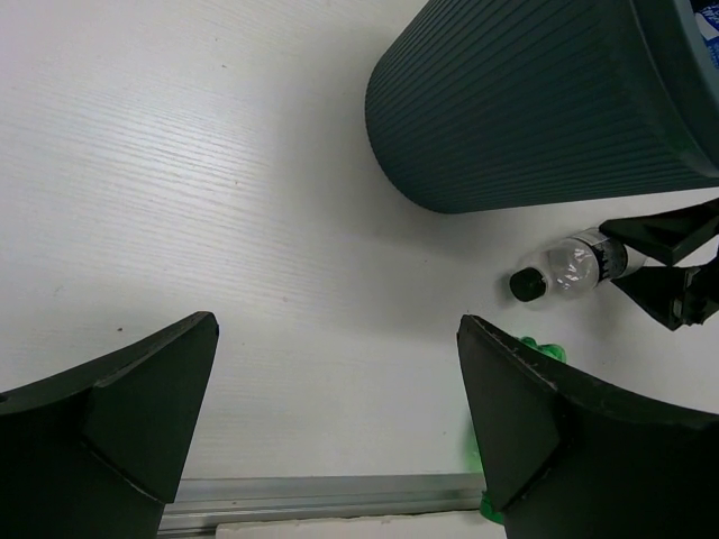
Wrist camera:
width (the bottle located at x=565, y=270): 2.0 in
